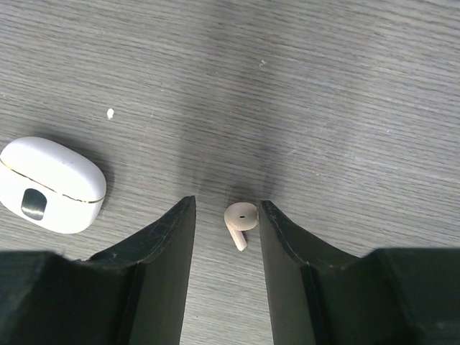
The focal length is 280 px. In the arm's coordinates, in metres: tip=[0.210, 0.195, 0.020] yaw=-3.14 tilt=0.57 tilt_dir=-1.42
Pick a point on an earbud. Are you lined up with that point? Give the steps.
Earbud: at (240, 215)
Going straight down, the gripper lands at: (227, 199)
Offset right in the image ≈ 0.007 m
Offset up in the image ≈ -0.008 m
Image right, in the arm's axes = (cos(yaw), sin(yaw)) = (cos(-3.14), sin(-3.14)) = (-1.000, -0.002)
Image up, in the arm's axes = (-sin(yaw), cos(yaw)) = (0.002, -1.000)
Move = offset right × image right + offset up × image up = 0.007 × (-1.000, -0.002) + (-0.008) × (0.002, -1.000) = (-0.007, 0.008) m
New position = tip + move = (0.210, 0.195) + (-0.007, 0.008) = (0.203, 0.203) m
Length of the move = √((-0.007)² + 0.008²) = 0.011 m
Lined up (within 0.02 m)? 0.011 < 0.02, so yes
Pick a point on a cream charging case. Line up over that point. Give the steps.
Cream charging case: at (52, 186)
Going straight down, the gripper lands at: (227, 199)
Offset right in the image ≈ -0.084 m
Offset up in the image ≈ 0.013 m
Image right, in the arm's axes = (cos(yaw), sin(yaw)) = (cos(-3.14), sin(-3.14)) = (-1.000, -0.002)
Image up, in the arm's axes = (-sin(yaw), cos(yaw)) = (0.002, -1.000)
Move = offset right × image right + offset up × image up = -0.084 × (-1.000, -0.002) + 0.013 × (0.002, -1.000) = (0.084, -0.013) m
New position = tip + move = (0.210, 0.195) + (0.084, -0.013) = (0.294, 0.182) m
Length of the move = √(0.084² + (-0.013)²) = 0.085 m
Lined up already (within 0.02 m)? 0.085 ≥ 0.02, so no
